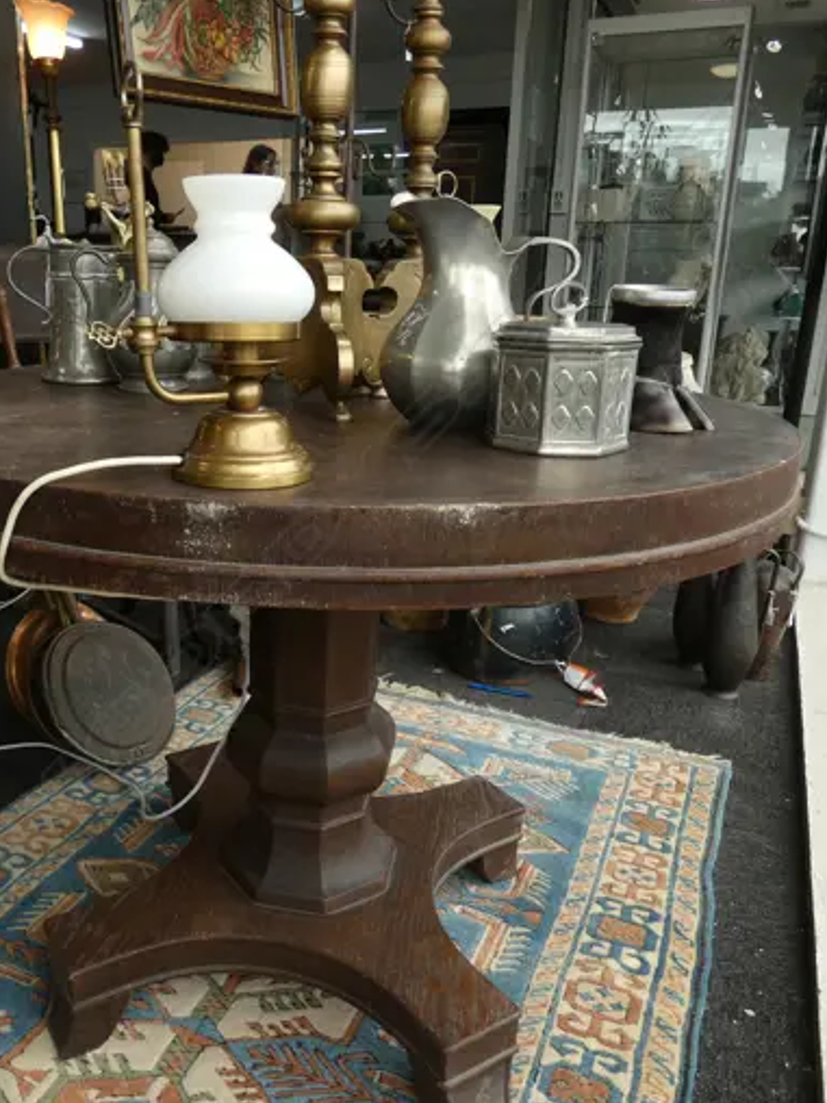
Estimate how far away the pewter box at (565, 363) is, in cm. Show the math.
Edges: (582, 290), (582, 457)
Actual size ≈ 15.8 cm
Size in the image = 457 - 290 = 167 px
Focal length ≈ 1060 px
Depth = focal length · actual size / size in the image = 1060 · 15.8 / 167 = 100.3 cm
